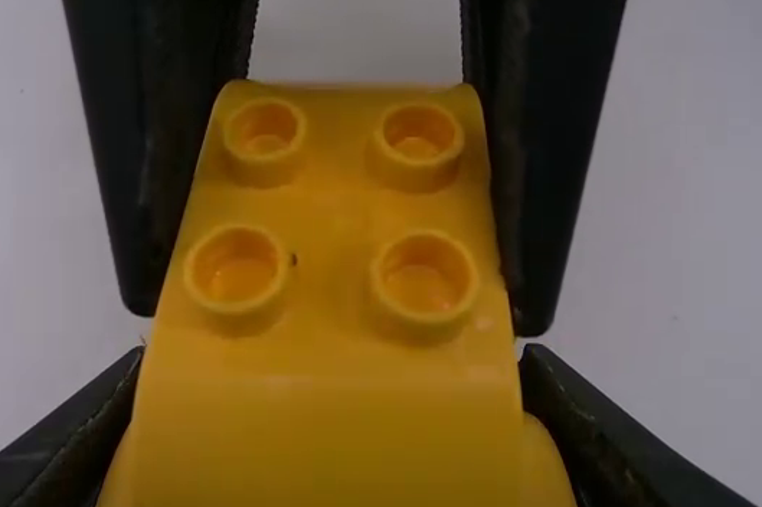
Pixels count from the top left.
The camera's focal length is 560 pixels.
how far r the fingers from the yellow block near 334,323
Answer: about 44 mm
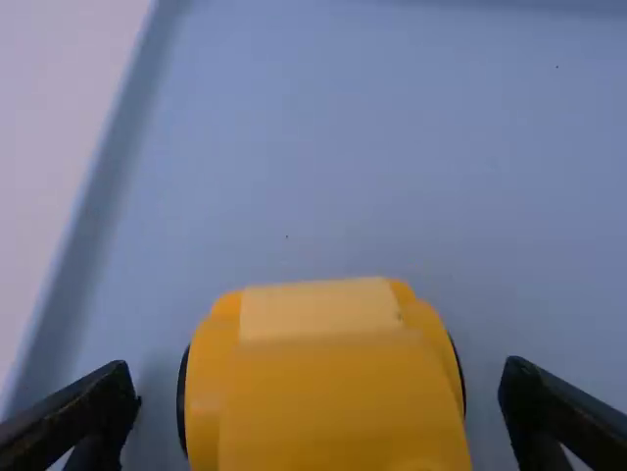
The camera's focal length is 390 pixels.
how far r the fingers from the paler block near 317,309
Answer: about 24 mm
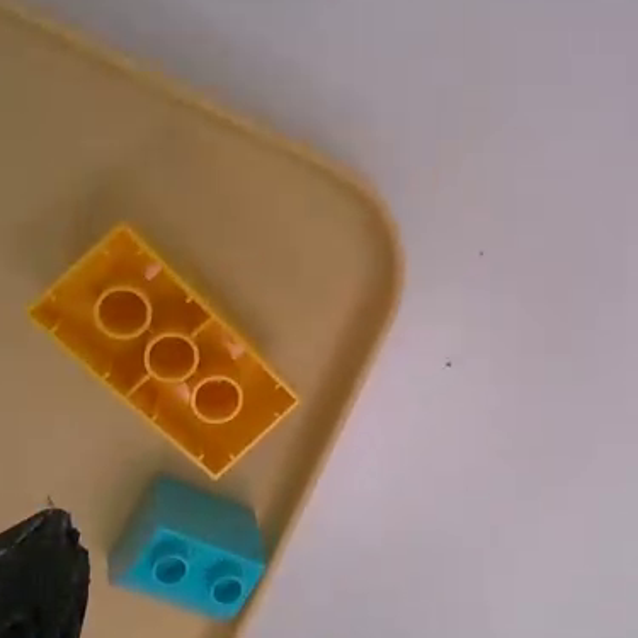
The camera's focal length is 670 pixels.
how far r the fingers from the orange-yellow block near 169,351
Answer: about 99 mm
